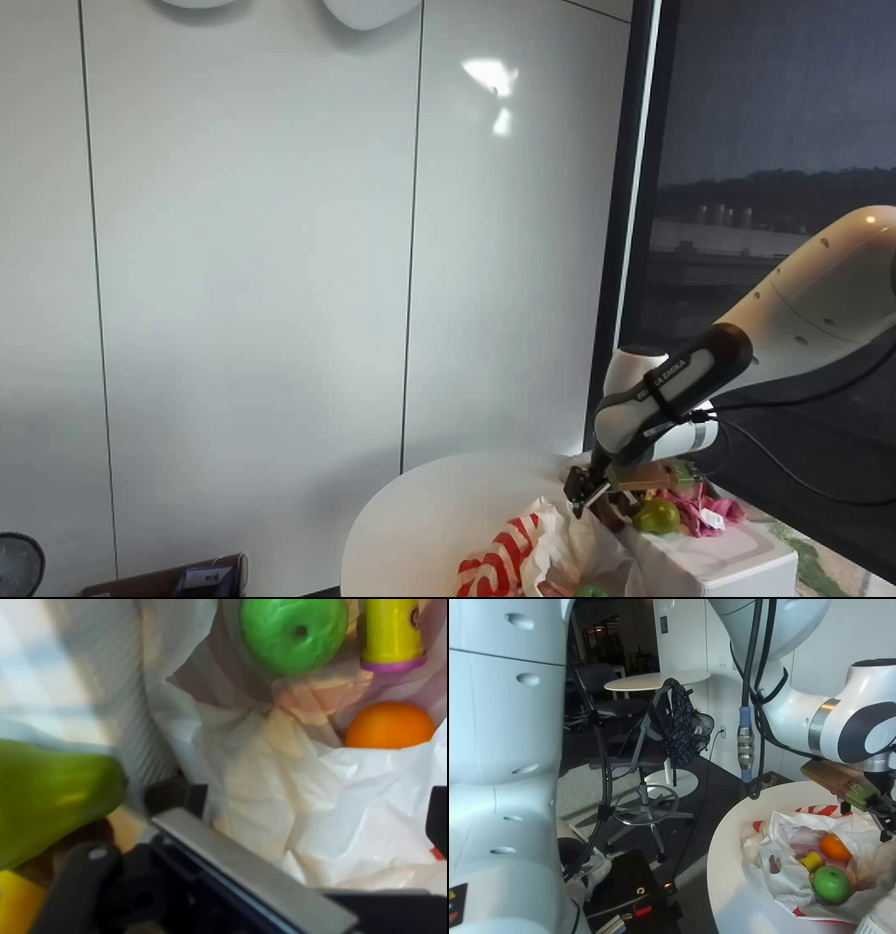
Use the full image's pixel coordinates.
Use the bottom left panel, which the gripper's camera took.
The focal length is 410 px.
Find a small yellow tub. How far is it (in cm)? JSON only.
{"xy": [391, 628], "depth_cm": 31.0}
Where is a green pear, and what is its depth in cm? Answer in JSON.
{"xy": [5, 801], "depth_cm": 18.4}
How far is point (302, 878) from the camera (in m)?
0.28
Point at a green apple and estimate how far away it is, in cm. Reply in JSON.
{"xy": [294, 620], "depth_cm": 27.3}
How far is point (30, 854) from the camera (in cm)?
20.3
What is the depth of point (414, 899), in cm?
9.3
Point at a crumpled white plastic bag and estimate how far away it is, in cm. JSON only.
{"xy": [262, 785], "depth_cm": 30.0}
